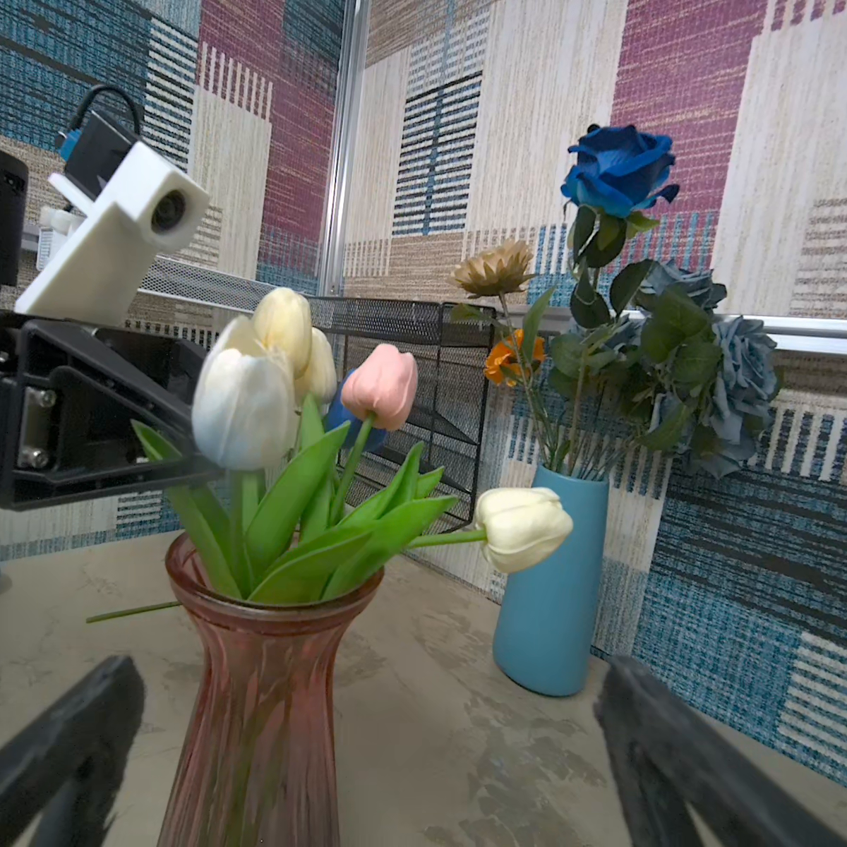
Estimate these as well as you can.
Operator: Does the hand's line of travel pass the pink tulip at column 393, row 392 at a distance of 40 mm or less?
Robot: yes
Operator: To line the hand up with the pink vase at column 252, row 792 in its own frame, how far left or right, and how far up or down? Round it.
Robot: 5 cm to the left / 14 cm down
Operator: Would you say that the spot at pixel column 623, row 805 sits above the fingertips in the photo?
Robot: no
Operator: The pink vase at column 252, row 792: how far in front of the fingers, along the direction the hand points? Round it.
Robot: about 5 cm
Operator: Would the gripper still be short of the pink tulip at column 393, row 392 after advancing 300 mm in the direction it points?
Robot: no
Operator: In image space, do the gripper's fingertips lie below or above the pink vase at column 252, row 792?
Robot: above
